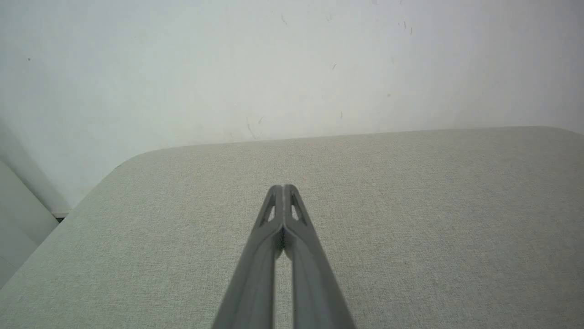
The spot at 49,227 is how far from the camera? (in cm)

It's 77.4 cm away.

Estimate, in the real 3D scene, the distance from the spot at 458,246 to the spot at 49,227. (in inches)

It comes to 46.9 in.

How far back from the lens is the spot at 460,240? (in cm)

The depth is 24.1 cm.

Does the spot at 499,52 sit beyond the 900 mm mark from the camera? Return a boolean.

False

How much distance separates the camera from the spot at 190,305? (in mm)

Roughly 213 mm.

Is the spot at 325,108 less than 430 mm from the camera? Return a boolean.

False

